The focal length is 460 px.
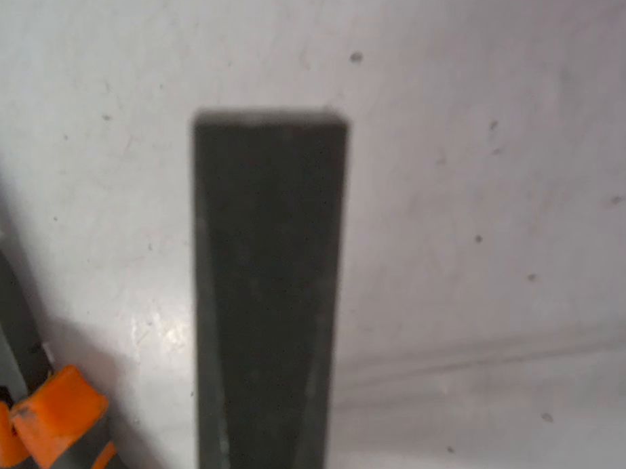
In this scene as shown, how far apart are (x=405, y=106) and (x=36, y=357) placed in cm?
9.7

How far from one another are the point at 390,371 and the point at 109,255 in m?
0.067

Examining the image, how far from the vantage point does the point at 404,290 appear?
9.2 centimetres

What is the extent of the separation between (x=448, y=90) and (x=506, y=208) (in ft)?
0.070

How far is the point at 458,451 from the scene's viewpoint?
100 mm

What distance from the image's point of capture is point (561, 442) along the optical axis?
0.096 m

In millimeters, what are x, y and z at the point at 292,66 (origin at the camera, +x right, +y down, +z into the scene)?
(-4, -27, 84)

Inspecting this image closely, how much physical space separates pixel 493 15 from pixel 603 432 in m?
0.075

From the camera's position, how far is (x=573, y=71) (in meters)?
0.080

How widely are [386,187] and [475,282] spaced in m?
0.024

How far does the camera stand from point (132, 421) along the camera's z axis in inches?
4.45

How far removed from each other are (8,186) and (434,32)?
0.303 ft

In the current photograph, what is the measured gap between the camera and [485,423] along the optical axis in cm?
9.7

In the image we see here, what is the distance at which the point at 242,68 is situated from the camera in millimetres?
85

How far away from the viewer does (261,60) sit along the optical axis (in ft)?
0.277

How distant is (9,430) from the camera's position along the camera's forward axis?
102 millimetres

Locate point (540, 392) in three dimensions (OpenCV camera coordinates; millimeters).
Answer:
(44, 30, 94)

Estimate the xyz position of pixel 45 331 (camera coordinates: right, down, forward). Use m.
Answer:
(-0.070, 0.023, 0.109)
